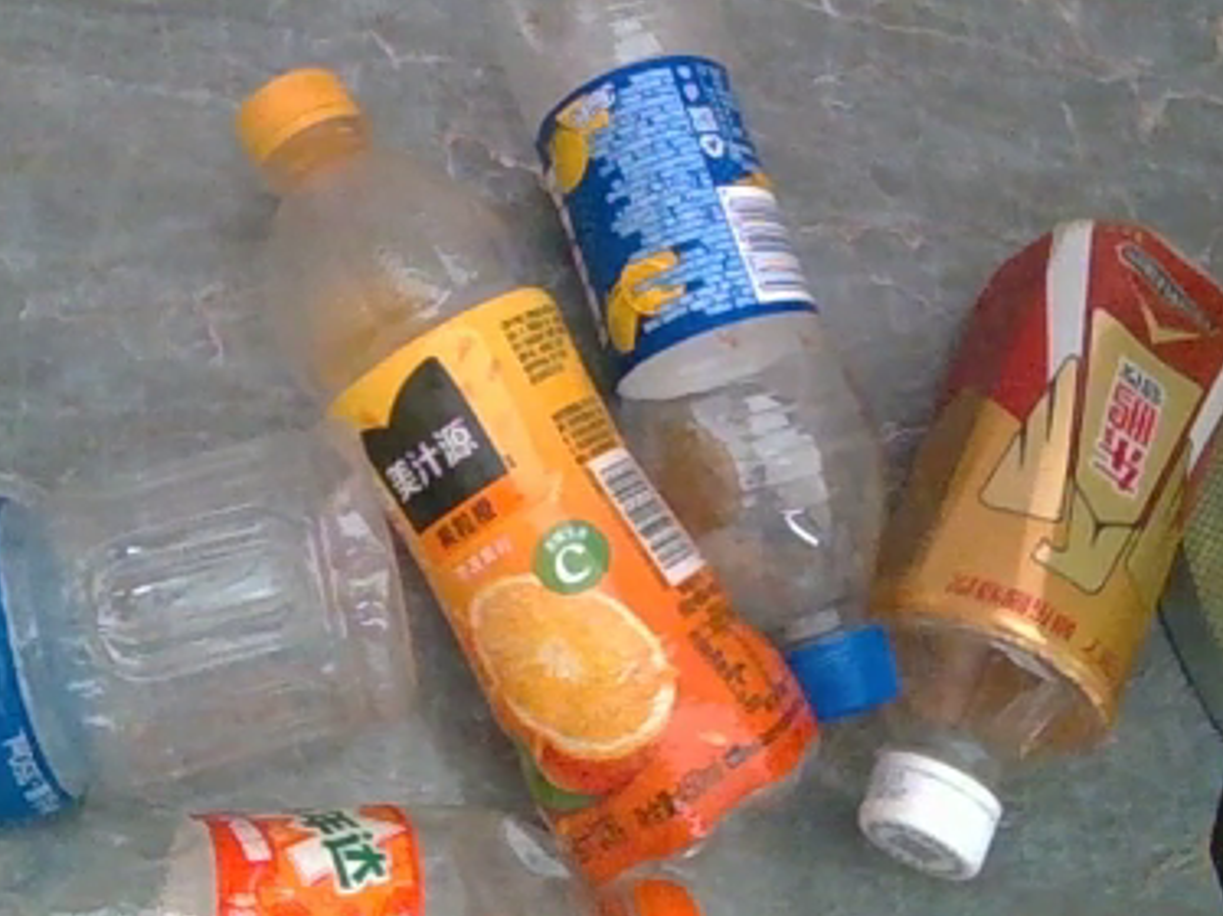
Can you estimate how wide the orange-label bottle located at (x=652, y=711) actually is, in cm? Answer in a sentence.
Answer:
The true width of the orange-label bottle located at (x=652, y=711) is 5.5cm.
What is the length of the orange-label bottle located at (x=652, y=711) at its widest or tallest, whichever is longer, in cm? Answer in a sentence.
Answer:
The true length of the orange-label bottle located at (x=652, y=711), not its pixel size, is 12.0cm.
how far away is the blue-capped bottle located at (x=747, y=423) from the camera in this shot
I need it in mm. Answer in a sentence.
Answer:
The blue-capped bottle located at (x=747, y=423) lies at roughly 317mm from the camera.
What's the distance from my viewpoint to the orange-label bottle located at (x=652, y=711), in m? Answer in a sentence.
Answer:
The orange-label bottle located at (x=652, y=711) appears at a camera distance of 0.269m.
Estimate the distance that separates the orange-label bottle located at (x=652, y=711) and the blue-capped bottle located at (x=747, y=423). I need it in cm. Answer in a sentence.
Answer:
As the crow flies, the orange-label bottle located at (x=652, y=711) to the blue-capped bottle located at (x=747, y=423) is 7.8cm.
